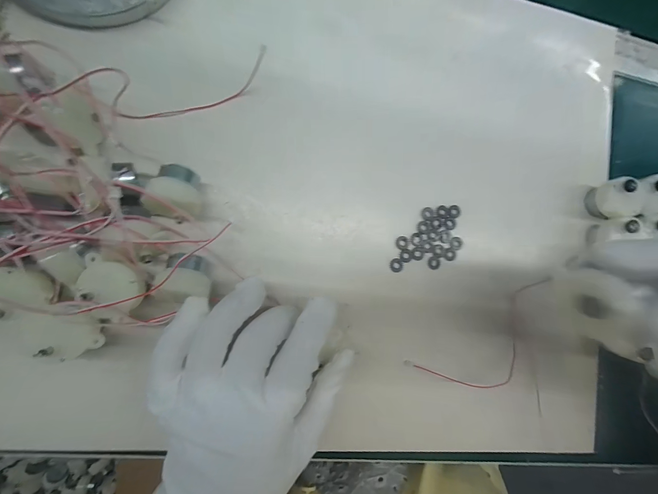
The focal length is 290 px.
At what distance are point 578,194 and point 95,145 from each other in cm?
37.5

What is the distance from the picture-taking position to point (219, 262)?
0.20 metres

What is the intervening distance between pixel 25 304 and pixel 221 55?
19.4 cm

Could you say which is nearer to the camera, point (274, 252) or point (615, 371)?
point (274, 252)

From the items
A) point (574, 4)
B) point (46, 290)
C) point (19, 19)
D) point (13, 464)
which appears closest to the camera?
point (46, 290)

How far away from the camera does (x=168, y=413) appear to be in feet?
0.52

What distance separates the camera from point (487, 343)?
0.23m

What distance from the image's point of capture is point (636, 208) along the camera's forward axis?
23.3 cm

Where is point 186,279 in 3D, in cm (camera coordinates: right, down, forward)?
(-8.4, 1.9, 17.0)

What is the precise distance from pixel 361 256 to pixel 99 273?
0.542 feet

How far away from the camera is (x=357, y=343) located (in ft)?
0.71

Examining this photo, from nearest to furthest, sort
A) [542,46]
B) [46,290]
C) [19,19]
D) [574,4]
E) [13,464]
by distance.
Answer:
[46,290] < [19,19] < [542,46] < [13,464] < [574,4]

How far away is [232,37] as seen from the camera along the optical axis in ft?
0.67

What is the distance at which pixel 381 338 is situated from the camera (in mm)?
218

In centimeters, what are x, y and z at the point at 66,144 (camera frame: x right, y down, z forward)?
(-15.4, -6.0, 16.9)

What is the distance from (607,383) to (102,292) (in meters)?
0.40

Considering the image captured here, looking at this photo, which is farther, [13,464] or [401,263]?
[13,464]

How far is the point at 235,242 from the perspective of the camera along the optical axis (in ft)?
0.67

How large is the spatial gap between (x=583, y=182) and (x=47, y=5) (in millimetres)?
420

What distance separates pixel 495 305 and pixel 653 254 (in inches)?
4.63

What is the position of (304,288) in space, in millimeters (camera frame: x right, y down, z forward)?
(-17, 30, 209)

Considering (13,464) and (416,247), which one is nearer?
(416,247)

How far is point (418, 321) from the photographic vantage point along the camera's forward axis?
0.22 metres
